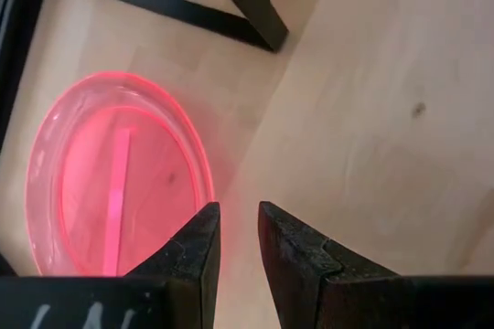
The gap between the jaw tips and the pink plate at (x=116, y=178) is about 4.4 inches.
